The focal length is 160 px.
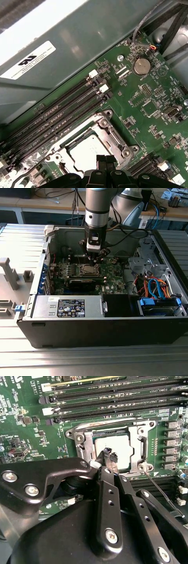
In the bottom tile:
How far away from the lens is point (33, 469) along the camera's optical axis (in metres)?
0.09

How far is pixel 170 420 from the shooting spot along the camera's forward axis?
0.563 ft

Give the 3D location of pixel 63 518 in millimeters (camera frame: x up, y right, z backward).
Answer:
(-23, -14, -72)

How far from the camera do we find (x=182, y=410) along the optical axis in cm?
16.7

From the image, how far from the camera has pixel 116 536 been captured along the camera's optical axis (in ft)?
0.22

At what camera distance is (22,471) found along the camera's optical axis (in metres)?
0.08

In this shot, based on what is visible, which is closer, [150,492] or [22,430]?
[22,430]

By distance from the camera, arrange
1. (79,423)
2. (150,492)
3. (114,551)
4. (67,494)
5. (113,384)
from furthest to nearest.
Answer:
(150,492) > (79,423) > (113,384) > (67,494) > (114,551)

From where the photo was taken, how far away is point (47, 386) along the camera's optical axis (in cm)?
14.1

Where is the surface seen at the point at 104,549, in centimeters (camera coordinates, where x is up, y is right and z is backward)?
(-3.1, 0.4, -6.0)

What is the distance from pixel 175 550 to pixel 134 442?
119 mm

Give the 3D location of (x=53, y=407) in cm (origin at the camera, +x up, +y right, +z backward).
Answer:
(6.5, -4.2, -16.0)

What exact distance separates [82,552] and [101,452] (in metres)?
0.12

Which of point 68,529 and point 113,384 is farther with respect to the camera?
point 113,384

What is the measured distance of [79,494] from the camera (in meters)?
0.11

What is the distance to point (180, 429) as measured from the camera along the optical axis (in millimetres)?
176

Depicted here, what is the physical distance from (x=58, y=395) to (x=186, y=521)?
0.22 meters

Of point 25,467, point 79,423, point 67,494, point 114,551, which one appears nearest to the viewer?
point 114,551

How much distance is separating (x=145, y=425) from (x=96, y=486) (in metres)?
0.10

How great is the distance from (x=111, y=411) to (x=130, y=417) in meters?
0.02

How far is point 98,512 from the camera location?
0.249 feet

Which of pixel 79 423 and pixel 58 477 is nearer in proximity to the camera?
pixel 58 477

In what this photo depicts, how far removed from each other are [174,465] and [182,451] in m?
0.02
